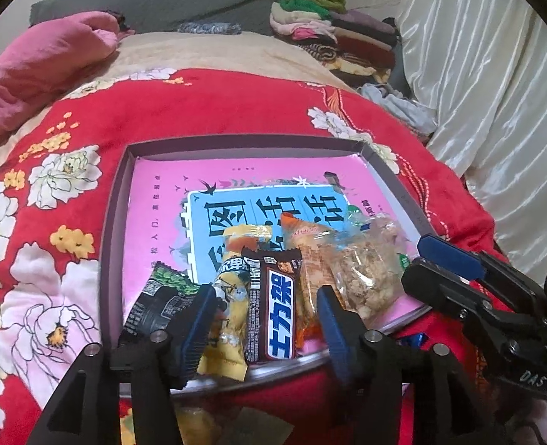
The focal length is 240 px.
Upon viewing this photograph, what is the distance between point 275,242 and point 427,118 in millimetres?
1475

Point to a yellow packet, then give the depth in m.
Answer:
(231, 292), 0.144 m

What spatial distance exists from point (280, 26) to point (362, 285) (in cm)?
185.4

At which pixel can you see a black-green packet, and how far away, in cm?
[158, 304], 12.6 cm

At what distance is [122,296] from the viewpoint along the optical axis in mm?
142

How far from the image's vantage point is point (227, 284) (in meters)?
0.143

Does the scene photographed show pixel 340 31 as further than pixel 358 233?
Yes

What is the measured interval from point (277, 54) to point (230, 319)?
99.3 centimetres

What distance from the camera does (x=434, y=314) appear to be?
0.177 m

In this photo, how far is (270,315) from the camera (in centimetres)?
13.6

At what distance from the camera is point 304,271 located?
160mm

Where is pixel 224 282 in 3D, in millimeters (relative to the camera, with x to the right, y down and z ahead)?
(-30, 37, 143)

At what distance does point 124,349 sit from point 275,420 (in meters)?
0.109

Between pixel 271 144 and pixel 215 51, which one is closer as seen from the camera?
pixel 271 144

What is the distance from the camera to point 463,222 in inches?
11.05

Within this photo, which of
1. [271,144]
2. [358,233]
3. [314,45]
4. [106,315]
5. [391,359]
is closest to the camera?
[391,359]

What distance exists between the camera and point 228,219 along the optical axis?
0.210 metres

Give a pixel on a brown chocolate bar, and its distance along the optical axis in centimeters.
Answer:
(273, 308), 13.8 centimeters

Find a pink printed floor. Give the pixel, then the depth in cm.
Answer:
(150, 181), 21.3 cm

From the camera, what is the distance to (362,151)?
30.8 centimetres

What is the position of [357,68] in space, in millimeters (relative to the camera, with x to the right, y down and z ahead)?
(592, -1083, 1339)

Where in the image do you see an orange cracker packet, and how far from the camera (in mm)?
[308,258], 166 mm
